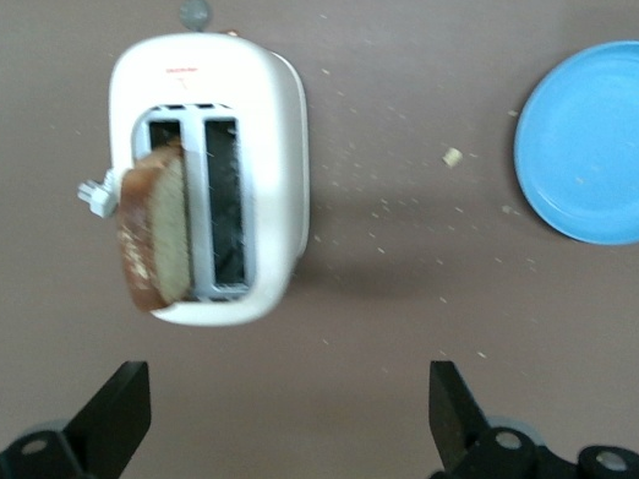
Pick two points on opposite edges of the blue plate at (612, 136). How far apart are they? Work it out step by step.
Physical span ≈ 20.0 cm
Opposite edges: (611, 43), (611, 244)
Span in pixels = 244 - 43 = 201 px
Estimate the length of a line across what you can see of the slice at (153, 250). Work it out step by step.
Physical span ≈ 10.0 cm
Opposite edges: (148, 155), (157, 308)
Span in pixels = sqrt((157 - 148)^2 + (308 - 155)^2) = 153 px
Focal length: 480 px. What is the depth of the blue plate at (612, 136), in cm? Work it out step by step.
Depth = focal length * physical span / span in pixels = 480 * 20.0 / 201 = 47.8 cm
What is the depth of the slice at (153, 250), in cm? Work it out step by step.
Depth = focal length * physical span / span in pixels = 480 * 10.0 / 153 = 31.4 cm
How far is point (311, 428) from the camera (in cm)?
56.0
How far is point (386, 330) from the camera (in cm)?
53.3
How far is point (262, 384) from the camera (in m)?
0.553
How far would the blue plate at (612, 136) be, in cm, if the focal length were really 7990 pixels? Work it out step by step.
Depth = focal length * physical span / span in pixels = 7990 * 20.0 / 201 = 795.0 cm
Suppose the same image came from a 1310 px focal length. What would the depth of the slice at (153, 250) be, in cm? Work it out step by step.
Depth = focal length * physical span / span in pixels = 1310 * 10.0 / 153 = 85.6 cm
